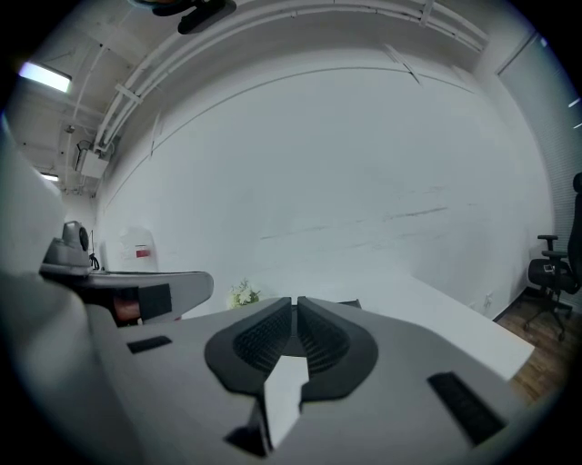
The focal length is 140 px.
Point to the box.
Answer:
(350, 303)

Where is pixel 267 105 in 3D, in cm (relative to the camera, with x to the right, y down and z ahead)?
(-15.0, -75.1, 63.5)

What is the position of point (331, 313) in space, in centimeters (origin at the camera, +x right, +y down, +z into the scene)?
(2.3, 5.0, 7.6)

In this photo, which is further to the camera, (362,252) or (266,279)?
(266,279)

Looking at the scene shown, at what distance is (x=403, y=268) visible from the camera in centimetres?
51.0

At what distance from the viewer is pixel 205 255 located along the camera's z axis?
72.8 cm

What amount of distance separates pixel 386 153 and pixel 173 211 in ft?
4.411

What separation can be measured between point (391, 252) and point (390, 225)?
11.5cm

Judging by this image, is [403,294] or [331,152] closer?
[403,294]

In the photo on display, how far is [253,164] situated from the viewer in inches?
25.74

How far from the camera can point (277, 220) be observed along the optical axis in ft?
2.065

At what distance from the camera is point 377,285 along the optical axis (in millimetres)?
535

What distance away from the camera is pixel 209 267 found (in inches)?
28.50

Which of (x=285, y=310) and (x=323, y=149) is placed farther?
(x=323, y=149)

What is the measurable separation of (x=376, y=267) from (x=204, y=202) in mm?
969

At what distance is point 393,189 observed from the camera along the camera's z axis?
516mm

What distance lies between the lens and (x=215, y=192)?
2.319ft

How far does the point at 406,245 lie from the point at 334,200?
387 millimetres
